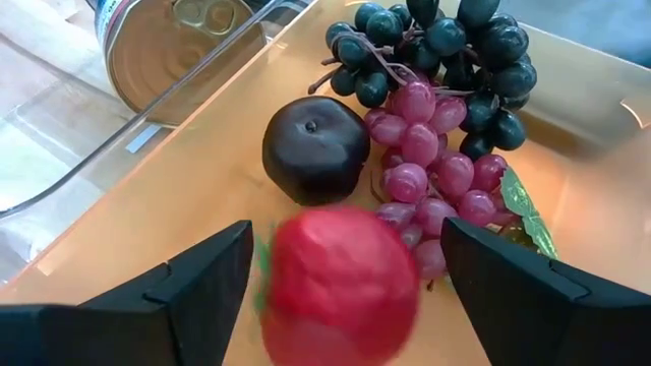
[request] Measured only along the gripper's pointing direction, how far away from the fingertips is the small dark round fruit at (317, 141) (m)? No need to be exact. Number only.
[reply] 0.05
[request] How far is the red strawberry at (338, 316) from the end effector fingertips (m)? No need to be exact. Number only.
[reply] 0.03
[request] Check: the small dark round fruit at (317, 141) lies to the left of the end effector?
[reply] yes
